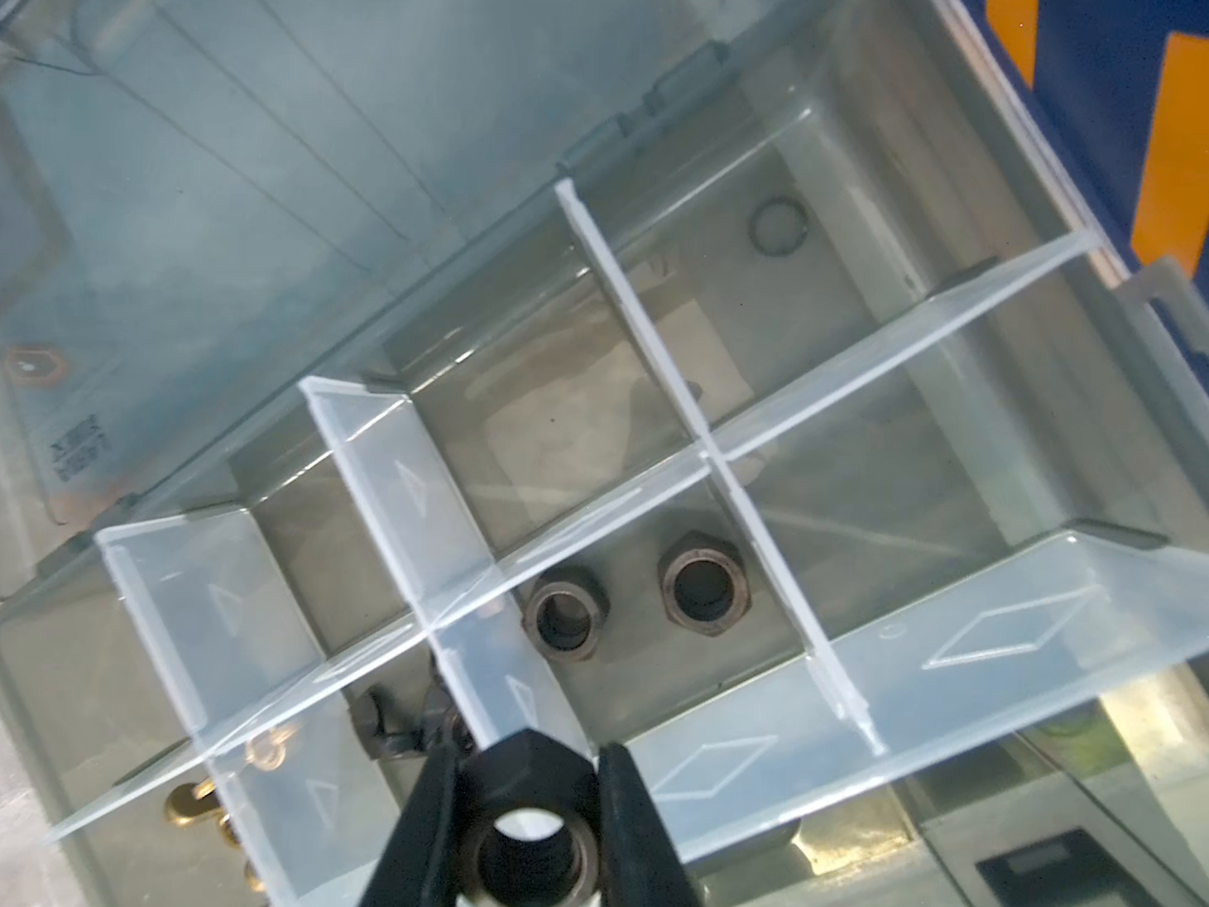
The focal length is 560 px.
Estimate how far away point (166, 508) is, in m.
0.166
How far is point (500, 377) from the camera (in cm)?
17.9
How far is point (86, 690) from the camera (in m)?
0.193
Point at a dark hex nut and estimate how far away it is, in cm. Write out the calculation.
Pixel: (704, 583)
Opposite edges: (661, 590), (745, 576)
Size in the image = √((745 − 661)² + (590 − 576)²) = 85 px
True size ≈ 2.3 cm
Depth = focal length × true size / size in the image = 560 × 2.3 / 85 = 15.2 cm
